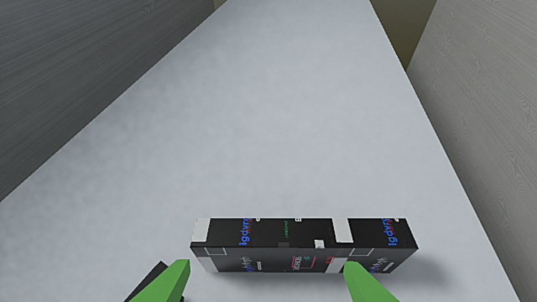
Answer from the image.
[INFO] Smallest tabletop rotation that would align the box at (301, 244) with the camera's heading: 88 degrees
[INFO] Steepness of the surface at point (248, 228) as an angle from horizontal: 0 degrees
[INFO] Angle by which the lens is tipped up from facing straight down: 44 degrees
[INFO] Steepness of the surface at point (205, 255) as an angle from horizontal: 90 degrees
